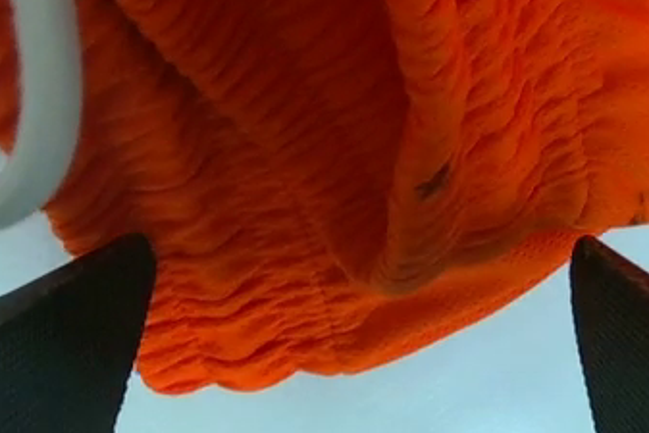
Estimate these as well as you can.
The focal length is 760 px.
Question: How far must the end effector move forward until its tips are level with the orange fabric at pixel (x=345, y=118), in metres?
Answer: 0.013 metres

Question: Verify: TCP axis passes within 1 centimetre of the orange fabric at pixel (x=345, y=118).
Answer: no

